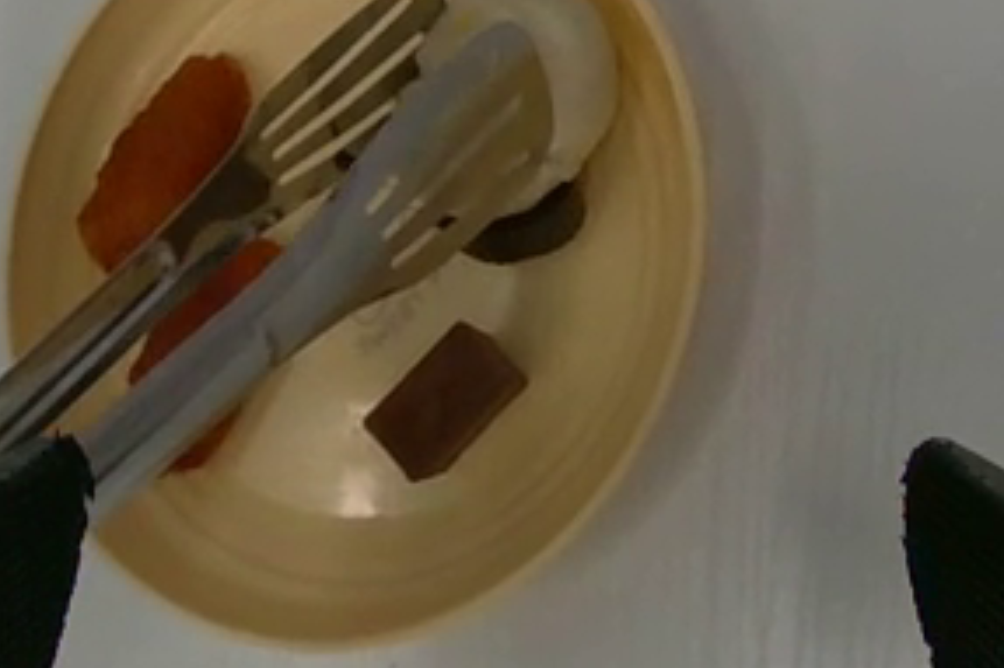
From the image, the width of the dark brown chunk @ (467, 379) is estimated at 2.2 cm.
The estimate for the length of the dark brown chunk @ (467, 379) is 3.5 cm.
